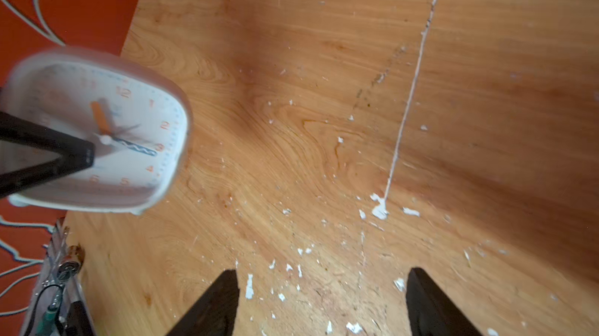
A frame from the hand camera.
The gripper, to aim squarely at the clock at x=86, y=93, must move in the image up.
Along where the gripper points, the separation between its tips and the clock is 10 cm.
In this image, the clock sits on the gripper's left.
